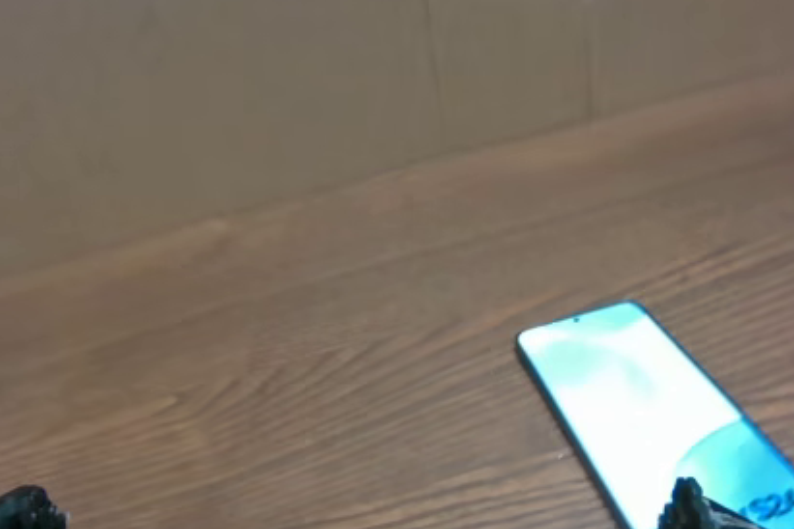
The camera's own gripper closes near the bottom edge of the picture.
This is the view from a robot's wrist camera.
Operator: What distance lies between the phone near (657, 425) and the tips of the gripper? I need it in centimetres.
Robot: 24 cm
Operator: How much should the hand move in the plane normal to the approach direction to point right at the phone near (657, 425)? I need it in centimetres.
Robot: 13 cm right, then 11 cm down
